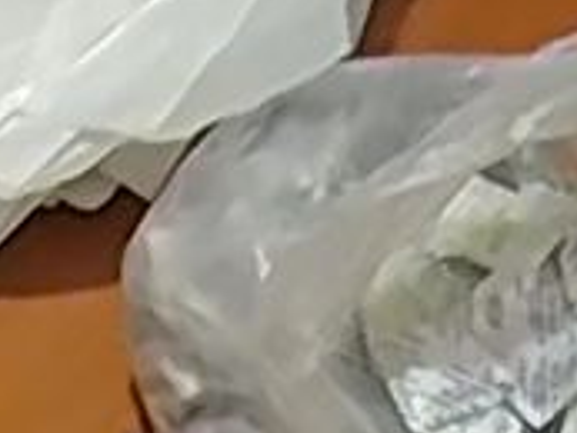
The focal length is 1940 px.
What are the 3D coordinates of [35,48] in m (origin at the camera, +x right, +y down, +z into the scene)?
(-0.084, -0.056, 0.644)

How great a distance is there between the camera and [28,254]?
2.069 ft

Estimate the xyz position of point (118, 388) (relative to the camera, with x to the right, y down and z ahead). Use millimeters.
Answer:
(-53, 53, 597)

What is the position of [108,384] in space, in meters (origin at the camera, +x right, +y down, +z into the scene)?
(-0.056, 0.052, 0.598)

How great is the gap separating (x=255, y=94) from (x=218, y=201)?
0.06 m

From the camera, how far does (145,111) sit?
619mm

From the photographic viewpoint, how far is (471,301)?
552mm

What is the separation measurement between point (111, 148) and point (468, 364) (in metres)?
0.15

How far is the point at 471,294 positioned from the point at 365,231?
0.189 ft

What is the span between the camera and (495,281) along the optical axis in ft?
1.81

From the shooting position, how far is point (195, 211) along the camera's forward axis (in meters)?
0.57

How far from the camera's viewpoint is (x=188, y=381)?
21.98 inches

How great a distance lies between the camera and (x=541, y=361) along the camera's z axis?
54.4 cm

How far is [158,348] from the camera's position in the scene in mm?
568

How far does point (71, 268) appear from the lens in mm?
627
